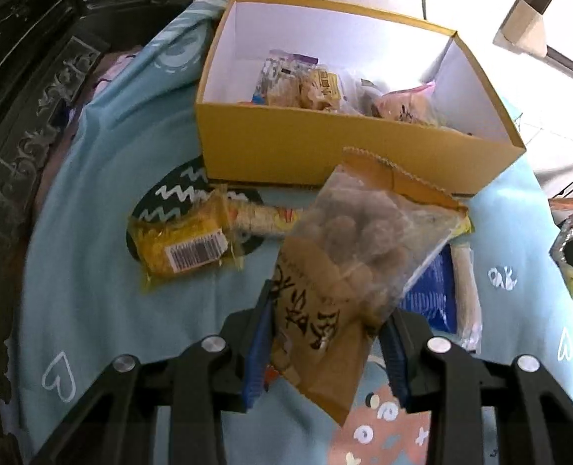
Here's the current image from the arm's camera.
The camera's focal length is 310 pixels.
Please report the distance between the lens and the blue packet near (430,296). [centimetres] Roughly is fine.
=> 26
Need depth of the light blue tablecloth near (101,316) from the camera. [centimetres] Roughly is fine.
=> 25
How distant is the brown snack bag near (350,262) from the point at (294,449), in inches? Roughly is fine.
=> 9
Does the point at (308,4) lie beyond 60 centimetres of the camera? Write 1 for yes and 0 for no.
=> 0
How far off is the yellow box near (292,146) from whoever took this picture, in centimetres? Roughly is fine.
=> 25
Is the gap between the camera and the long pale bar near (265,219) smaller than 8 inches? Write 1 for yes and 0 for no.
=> 0
